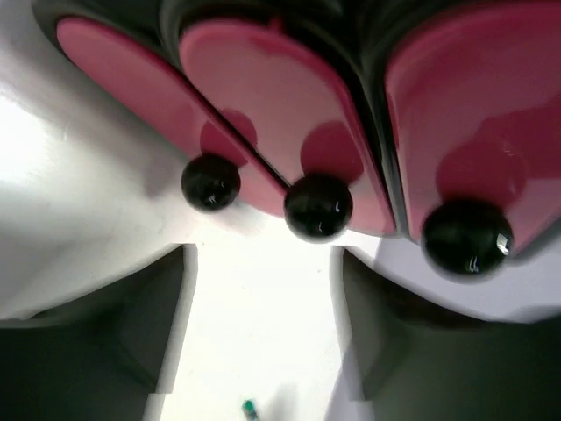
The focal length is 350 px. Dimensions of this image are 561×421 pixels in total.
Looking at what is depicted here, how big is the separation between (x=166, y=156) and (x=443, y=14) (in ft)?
0.535

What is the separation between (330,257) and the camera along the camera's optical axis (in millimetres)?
511

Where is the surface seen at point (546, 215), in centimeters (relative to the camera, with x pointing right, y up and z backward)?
(9.1, -0.1, -11.3)

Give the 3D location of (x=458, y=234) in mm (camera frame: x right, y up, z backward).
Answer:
(64, -7, -118)

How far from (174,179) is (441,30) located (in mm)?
169

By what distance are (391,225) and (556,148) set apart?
0.110 m

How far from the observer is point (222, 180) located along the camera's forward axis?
0.554 feet

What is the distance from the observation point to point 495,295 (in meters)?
0.755

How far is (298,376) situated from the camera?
506mm

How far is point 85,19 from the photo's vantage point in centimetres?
10.1

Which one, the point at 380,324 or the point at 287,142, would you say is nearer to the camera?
the point at 380,324

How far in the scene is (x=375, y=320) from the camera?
0.082 m

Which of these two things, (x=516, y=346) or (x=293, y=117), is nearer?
(x=516, y=346)

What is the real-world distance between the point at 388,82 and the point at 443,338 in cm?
5.6

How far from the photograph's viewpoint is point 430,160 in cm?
10.4

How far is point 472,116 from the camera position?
7.9cm

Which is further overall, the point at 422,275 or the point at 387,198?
the point at 422,275

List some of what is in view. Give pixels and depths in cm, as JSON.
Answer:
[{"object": "green-capped pen", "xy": [250, 407], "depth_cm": 37.1}]
